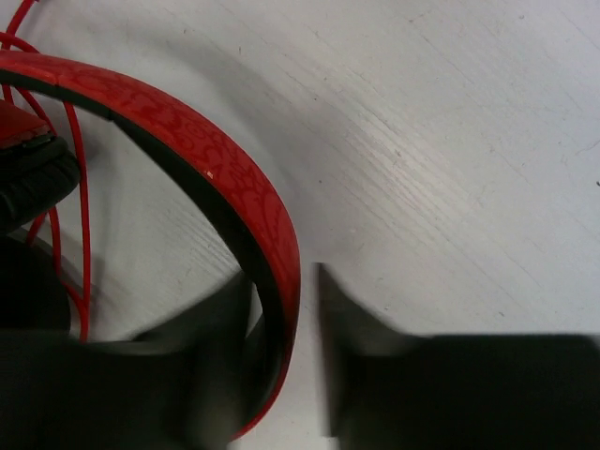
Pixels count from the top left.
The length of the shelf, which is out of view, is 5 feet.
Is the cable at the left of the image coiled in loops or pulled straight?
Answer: Coiled in loops
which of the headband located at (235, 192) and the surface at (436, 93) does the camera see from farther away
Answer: the surface at (436, 93)
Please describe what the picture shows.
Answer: The picture shows part of a pair of red and black headphones with a thin red cable, lying on a pale, scuffed surface, with the blurred dark tips of a gripper at the bottom edge.
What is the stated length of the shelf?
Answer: 5 feet
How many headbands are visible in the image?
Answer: One headband
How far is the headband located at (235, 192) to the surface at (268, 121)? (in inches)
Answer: approx. 3 inches
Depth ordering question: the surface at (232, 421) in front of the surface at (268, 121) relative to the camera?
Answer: yes
